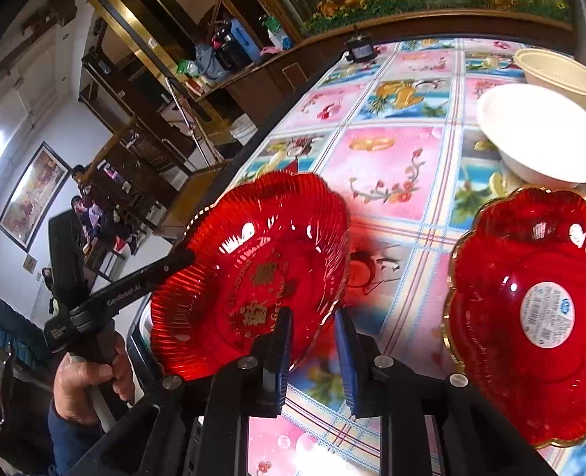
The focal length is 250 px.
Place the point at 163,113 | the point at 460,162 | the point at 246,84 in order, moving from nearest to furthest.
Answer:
1. the point at 460,162
2. the point at 246,84
3. the point at 163,113

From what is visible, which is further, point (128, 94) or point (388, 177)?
point (128, 94)

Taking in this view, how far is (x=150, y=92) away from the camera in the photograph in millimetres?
3467

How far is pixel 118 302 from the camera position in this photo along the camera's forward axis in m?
0.162

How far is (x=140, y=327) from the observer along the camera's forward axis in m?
0.289

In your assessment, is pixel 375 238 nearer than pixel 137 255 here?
Yes

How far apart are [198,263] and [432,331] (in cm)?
22.2

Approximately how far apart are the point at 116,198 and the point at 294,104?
2.844m

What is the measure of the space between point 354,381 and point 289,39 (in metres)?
1.600

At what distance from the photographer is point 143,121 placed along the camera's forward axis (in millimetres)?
2794

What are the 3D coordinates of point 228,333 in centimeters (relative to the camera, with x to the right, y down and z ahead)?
(-5.7, 8.2, 20.3)

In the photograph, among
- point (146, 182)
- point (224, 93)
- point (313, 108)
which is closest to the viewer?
point (313, 108)

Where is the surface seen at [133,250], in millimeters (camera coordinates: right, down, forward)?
(-1994, 134, 2688)

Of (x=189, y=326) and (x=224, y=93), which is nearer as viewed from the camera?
(x=189, y=326)

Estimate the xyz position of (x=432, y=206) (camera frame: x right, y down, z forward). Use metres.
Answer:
(0.111, -0.026, 0.179)

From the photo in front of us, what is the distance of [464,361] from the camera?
92 mm

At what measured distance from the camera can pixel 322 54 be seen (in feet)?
3.744

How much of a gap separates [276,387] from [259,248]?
0.178 meters

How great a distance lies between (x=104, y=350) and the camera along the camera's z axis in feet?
0.548

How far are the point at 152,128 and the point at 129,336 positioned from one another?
3.570 meters

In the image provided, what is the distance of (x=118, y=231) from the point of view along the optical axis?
254.4cm

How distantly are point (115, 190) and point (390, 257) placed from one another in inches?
121.66

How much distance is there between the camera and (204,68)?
1.418 meters
